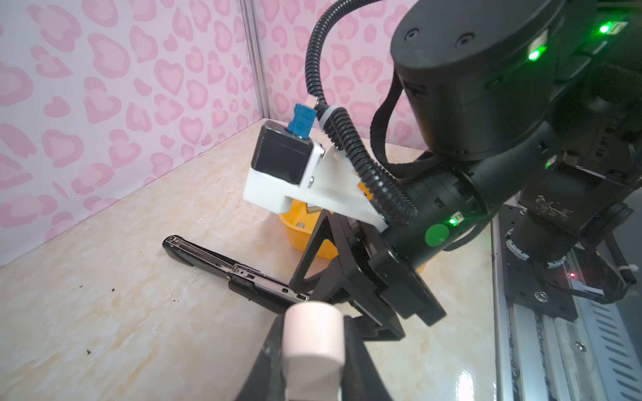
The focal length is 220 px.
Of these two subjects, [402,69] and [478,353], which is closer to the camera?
[402,69]

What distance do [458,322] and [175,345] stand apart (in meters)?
0.357

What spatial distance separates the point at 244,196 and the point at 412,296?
111mm

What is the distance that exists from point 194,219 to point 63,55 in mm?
354

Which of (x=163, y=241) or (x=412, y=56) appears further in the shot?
(x=163, y=241)

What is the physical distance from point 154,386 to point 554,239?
519 millimetres

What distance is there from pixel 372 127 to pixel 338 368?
0.440 ft

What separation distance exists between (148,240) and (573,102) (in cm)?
53.9

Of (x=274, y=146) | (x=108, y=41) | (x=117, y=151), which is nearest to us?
(x=274, y=146)

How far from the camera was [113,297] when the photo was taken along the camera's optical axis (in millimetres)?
319

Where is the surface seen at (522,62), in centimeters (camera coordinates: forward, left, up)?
(8.1, -7.0, 4.5)

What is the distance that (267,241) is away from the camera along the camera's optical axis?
394mm

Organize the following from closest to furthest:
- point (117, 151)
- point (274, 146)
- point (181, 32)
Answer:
point (274, 146), point (117, 151), point (181, 32)

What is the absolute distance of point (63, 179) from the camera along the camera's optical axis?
1.388 ft

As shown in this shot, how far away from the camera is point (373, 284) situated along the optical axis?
128 mm

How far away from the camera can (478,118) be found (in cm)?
9.8

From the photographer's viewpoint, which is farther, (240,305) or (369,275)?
(240,305)

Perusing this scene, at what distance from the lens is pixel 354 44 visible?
618 millimetres

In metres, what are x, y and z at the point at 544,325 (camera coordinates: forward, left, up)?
(0.290, -0.277, -0.145)

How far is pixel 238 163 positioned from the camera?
0.591 meters

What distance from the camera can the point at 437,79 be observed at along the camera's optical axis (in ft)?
0.296

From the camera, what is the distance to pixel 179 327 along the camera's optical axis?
289 mm

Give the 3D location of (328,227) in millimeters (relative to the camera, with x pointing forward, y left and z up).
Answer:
(202, -6, -22)
